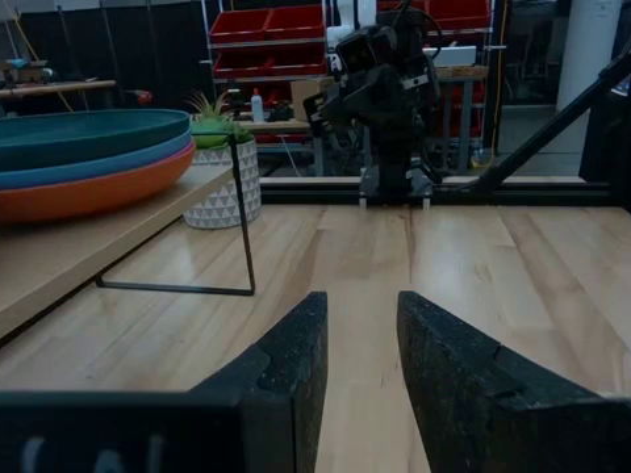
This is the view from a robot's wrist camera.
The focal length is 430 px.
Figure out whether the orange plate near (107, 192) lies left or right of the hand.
left
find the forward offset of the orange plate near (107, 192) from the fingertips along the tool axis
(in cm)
Looks like 17.2 cm.
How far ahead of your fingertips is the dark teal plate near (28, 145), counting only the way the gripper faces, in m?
0.153 m in the pointing direction.
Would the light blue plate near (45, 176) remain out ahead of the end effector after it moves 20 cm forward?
No.
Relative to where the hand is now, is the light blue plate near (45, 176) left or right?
Going by the photo, left.
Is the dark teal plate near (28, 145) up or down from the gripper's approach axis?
You'd move up.
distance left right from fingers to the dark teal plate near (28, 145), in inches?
Something like 7.4 in left.
